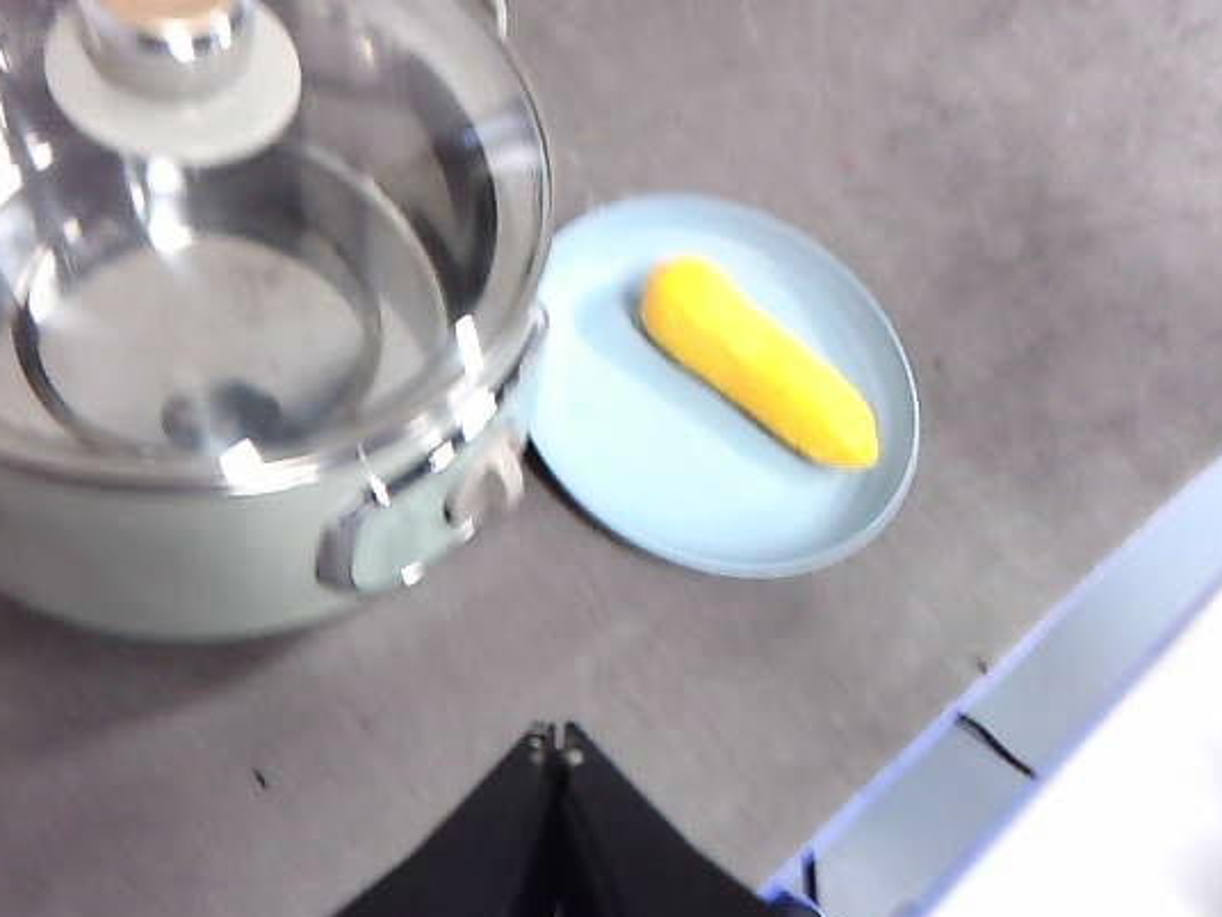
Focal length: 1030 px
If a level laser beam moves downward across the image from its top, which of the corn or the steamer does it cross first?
the corn
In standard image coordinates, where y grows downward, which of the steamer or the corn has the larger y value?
the steamer
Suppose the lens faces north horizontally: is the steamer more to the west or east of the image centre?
west
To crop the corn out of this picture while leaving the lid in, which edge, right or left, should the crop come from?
right
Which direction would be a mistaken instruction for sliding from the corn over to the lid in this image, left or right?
right
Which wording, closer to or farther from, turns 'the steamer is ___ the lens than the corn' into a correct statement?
closer to
